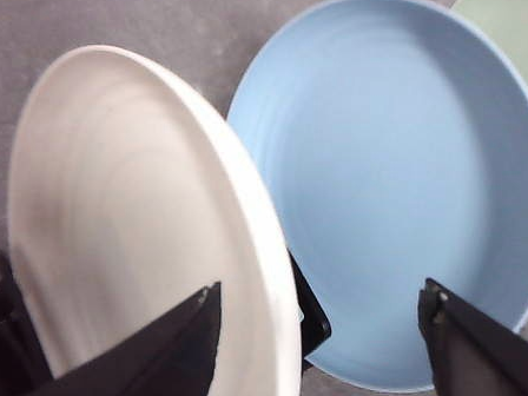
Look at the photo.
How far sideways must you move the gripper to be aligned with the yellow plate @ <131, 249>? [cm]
left 8.4
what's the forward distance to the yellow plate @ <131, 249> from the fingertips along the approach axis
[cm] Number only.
9.8
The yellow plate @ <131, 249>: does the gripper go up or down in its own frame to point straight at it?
down
